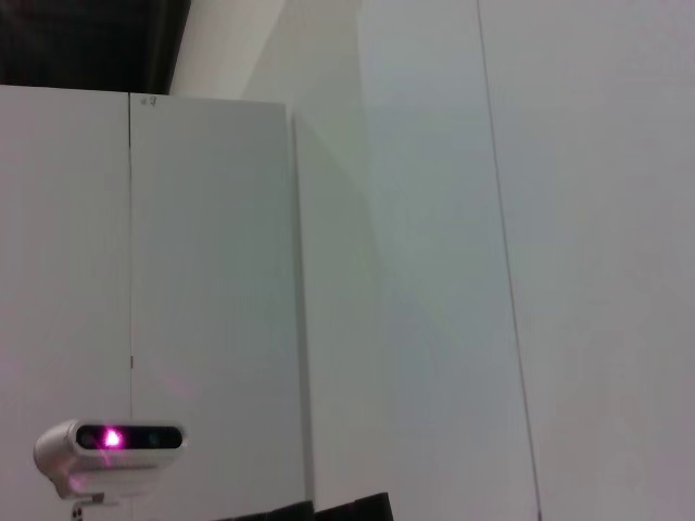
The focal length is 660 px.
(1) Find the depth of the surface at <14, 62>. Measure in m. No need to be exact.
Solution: 3.8m
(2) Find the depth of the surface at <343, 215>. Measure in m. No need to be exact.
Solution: 1.2m
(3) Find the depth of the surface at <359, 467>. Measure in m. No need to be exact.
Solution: 1.1m
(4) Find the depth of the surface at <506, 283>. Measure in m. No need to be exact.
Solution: 0.8m
